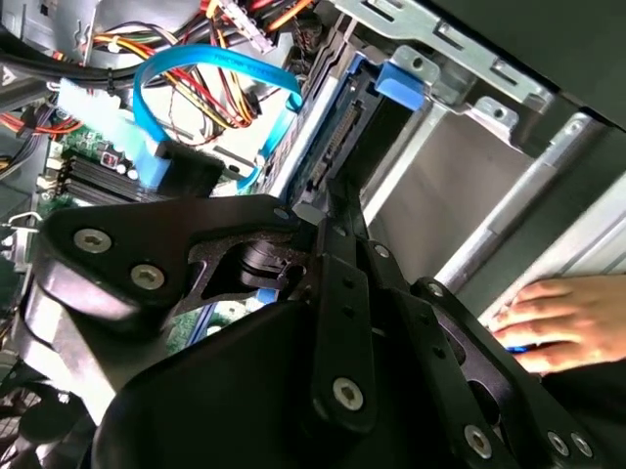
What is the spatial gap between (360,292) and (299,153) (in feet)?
0.265

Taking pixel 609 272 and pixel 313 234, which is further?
pixel 609 272

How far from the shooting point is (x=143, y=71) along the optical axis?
0.122 metres

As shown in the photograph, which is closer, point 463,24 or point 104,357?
point 104,357

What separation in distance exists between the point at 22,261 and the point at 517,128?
362mm

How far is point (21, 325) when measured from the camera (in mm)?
78

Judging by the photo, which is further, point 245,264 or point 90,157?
point 90,157

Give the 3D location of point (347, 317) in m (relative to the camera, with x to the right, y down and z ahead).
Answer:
(0.008, 0.018, 0.083)

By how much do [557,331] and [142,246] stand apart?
0.410 meters

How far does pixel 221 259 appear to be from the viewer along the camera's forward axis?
109mm

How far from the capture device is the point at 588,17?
11.0cm

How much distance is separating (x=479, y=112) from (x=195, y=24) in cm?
20.4

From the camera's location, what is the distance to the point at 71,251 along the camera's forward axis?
2.65 inches

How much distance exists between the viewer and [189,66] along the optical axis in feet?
0.698

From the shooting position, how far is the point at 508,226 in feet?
0.492

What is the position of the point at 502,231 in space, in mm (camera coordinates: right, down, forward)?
(75, -1, 151)

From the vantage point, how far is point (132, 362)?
0.068 meters
